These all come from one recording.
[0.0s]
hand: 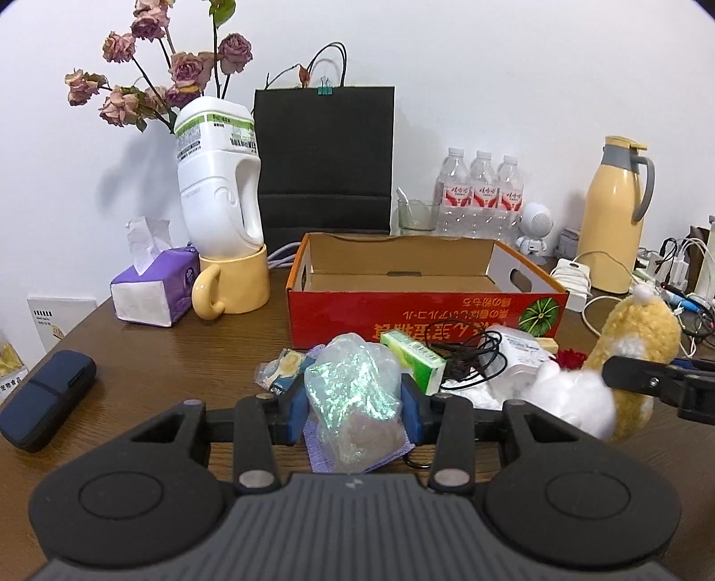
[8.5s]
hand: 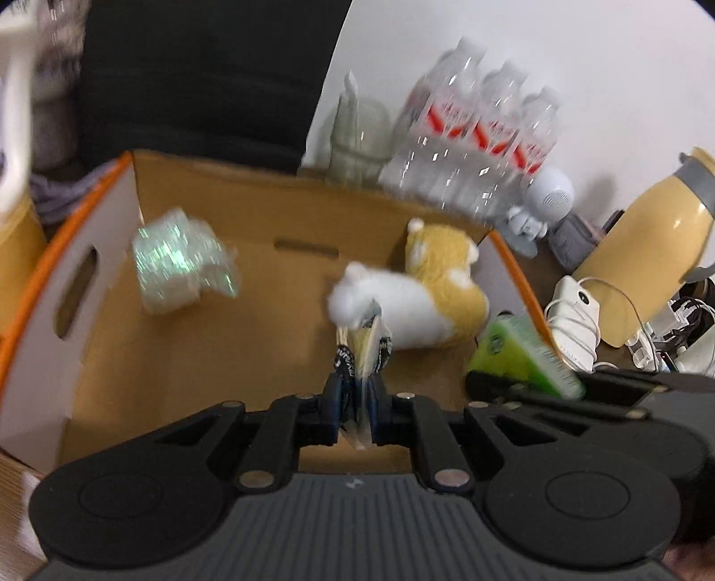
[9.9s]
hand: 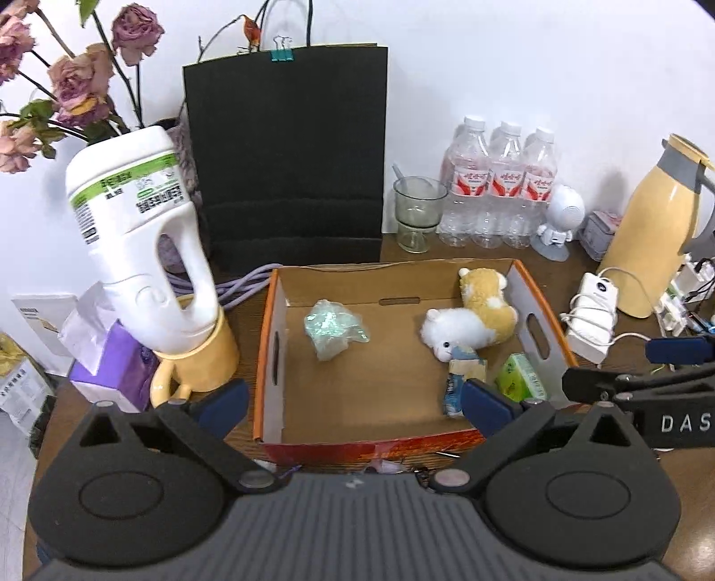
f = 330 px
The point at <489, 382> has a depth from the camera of 36.9 centimeters.
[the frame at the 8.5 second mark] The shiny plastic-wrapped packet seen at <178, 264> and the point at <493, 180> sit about 38.3 centimeters from each other.
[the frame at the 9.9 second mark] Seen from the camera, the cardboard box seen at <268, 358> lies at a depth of 32.5 centimeters.
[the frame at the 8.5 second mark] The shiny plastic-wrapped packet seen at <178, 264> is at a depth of 17.6 centimeters.
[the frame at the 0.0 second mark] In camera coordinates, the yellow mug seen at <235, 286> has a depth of 41.0 centimeters.
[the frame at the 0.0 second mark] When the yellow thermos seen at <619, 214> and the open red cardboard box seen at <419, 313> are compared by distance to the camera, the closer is the open red cardboard box.
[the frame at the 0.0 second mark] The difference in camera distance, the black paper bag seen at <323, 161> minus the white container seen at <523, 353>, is 27.4 centimeters.
